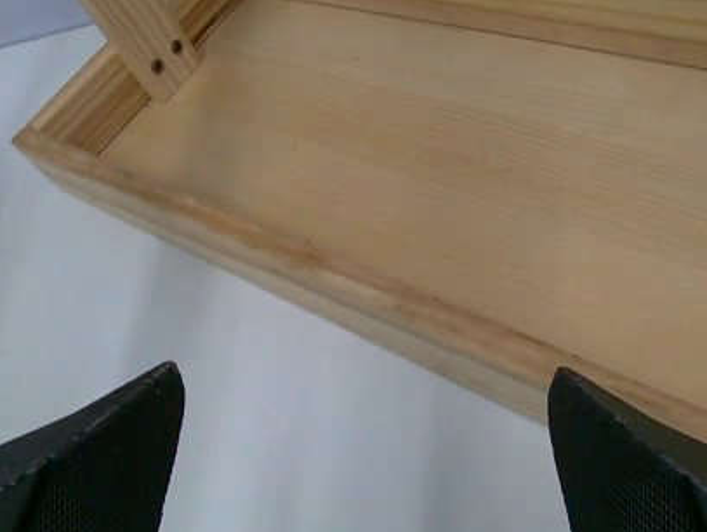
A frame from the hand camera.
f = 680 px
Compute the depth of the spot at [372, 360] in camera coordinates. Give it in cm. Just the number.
34.0
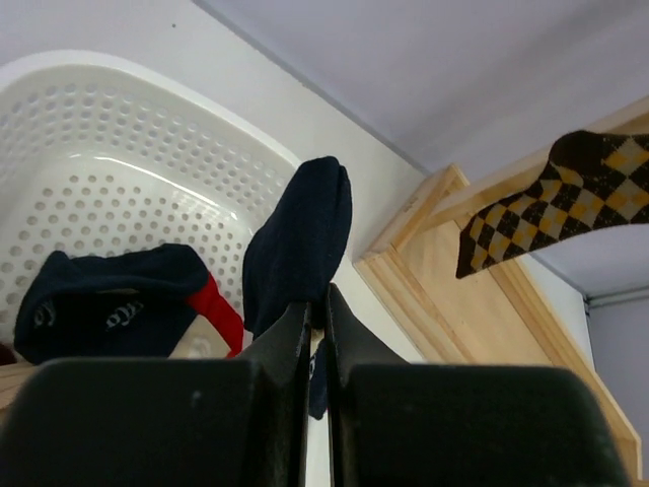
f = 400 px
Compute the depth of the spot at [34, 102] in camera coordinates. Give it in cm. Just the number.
23.8
